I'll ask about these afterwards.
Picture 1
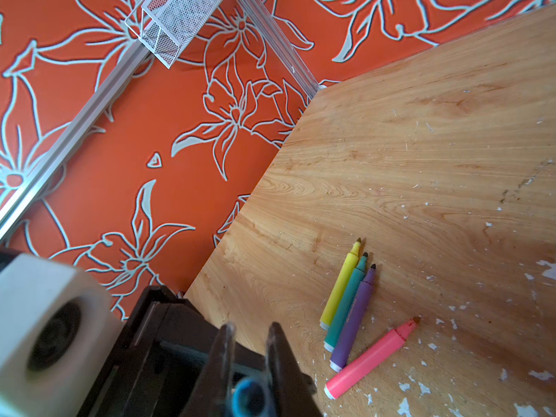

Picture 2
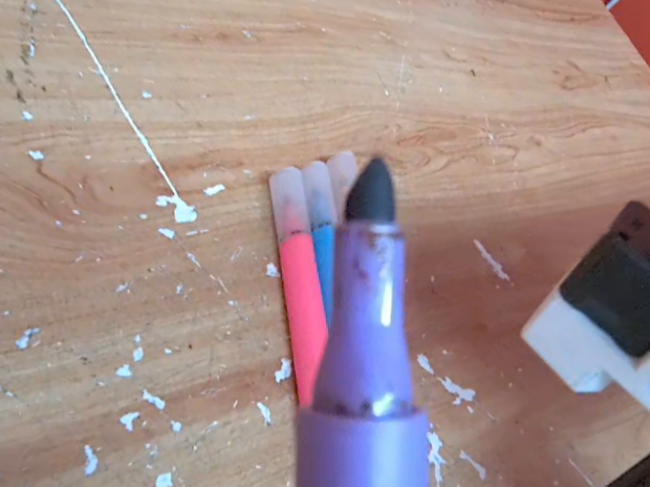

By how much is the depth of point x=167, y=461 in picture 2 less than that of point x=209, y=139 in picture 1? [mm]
431 mm
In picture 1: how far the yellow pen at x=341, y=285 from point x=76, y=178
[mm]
594 mm
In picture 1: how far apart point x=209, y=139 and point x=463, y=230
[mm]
575 mm
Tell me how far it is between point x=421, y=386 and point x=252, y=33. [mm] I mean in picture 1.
787 mm
